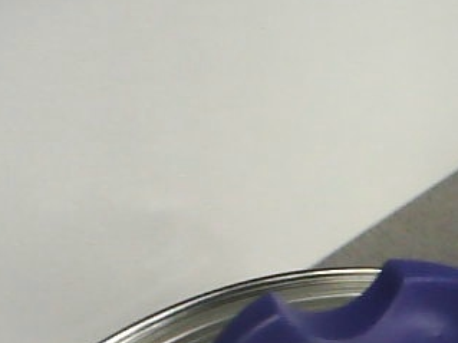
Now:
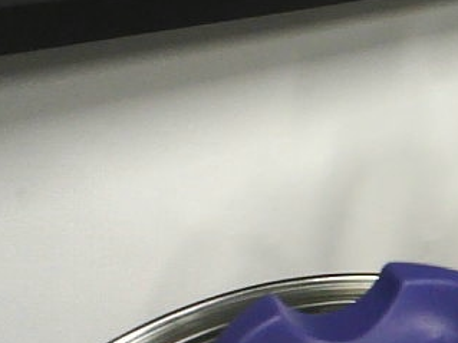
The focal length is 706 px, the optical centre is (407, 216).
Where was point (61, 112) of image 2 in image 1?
out of view
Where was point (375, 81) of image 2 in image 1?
out of view
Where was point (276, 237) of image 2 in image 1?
out of view
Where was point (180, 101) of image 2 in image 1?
out of view
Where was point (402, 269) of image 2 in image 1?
moved
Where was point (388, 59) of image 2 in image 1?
out of view
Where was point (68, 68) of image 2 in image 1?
out of view
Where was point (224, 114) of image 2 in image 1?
out of view
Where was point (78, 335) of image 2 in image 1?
out of view
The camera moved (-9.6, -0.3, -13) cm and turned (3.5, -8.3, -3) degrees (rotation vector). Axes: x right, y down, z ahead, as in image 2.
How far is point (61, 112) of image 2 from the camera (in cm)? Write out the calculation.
Same point in image 1: out of view, so can't triangulate
Estimated depth ≈ 31.3 cm
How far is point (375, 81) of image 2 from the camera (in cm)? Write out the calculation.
Same point in image 1: out of view, so can't triangulate
Estimated depth ≈ 44.5 cm
